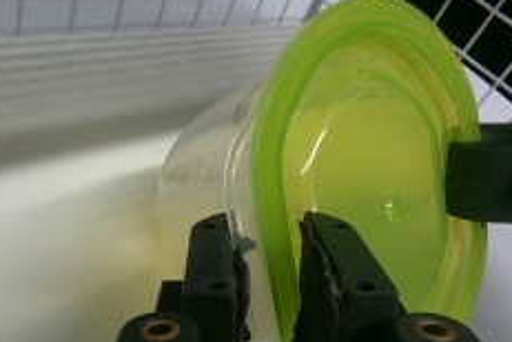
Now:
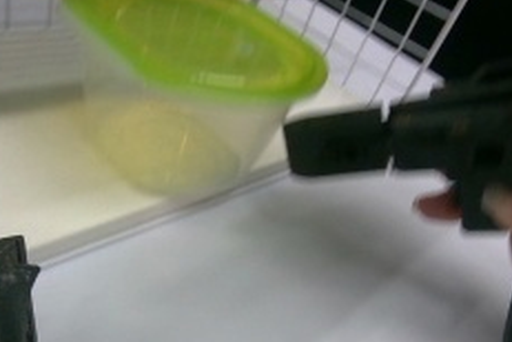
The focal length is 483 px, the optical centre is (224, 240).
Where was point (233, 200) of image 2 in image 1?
hidden
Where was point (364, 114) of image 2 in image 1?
moved
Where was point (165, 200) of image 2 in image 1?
hidden
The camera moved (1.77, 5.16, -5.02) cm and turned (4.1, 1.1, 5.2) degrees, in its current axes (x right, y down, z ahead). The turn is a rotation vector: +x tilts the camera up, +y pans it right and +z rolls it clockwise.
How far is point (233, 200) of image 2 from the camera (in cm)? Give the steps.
Same point in image 1: hidden, so can't triangulate
Depth ≈ 24.8 cm
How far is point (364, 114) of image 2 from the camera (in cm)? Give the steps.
Same point in image 1: it moved, so can't triangulate
Depth ≈ 18.3 cm
